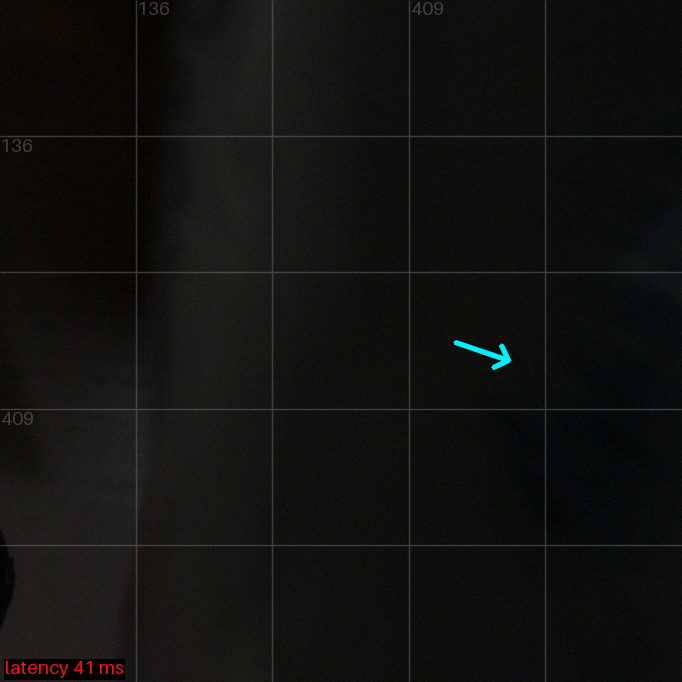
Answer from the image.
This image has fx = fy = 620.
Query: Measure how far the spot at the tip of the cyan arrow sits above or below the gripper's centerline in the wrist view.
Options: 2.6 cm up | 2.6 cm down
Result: 2.6 cm up
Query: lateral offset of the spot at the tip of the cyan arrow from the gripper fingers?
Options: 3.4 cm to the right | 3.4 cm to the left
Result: 3.4 cm to the right
